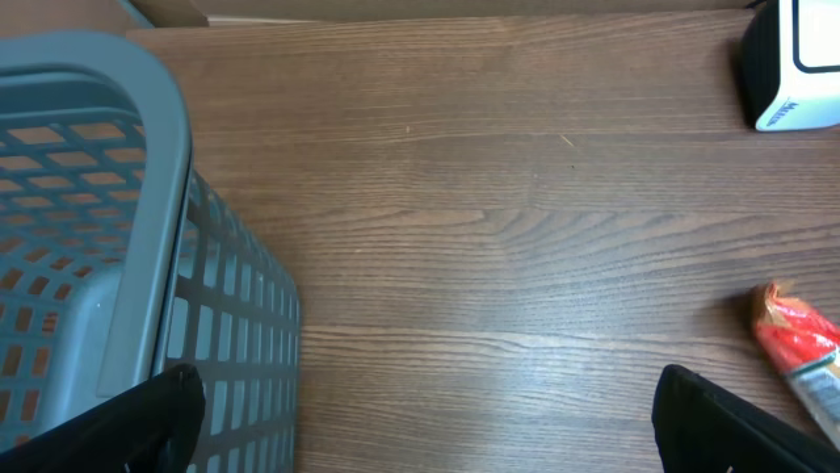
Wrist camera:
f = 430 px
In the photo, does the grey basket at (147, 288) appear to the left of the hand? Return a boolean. true
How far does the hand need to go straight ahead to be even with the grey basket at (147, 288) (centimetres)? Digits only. 5.5
